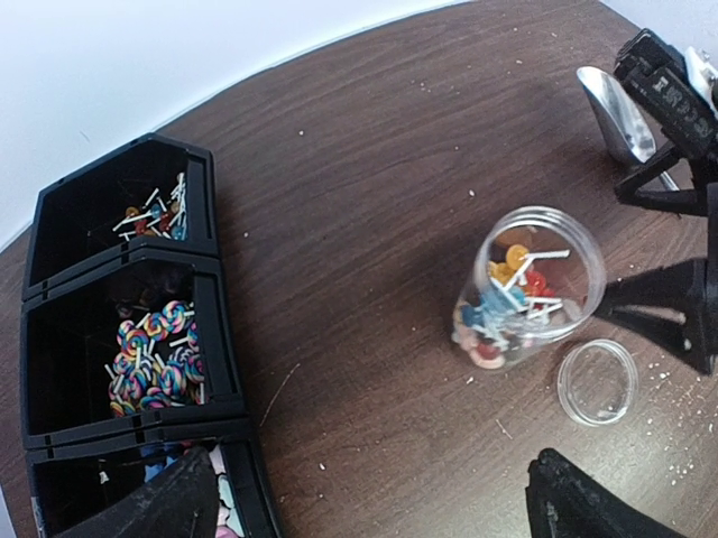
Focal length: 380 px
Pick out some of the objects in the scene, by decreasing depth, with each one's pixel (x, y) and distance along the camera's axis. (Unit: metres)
- black plastic bin: [72, 234]; 0.300 m
- metal scoop: [627, 136]; 0.297 m
- rainbow swirl lollipop: [127, 326]; 0.283 m
- rainbow swirl lollipop: [155, 328]; 0.280 m
- rainbow swirl lollipop: [174, 312]; 0.278 m
- rainbow swirl lollipop: [192, 336]; 0.277 m
- rainbow swirl lollipop: [136, 341]; 0.272 m
- rainbow swirl lollipop: [122, 363]; 0.267 m
- black plastic bin: [68, 331]; 0.267 m
- rainbow swirl lollipop: [193, 370]; 0.257 m
- rainbow swirl lollipop: [138, 382]; 0.249 m
- clear round lid: [598, 380]; 0.247 m
- rainbow swirl lollipop: [157, 401]; 0.242 m
- rainbow swirl lollipop: [172, 381]; 0.241 m
- rainbow swirl lollipop: [116, 408]; 0.240 m
- black plastic bin: [71, 484]; 0.203 m

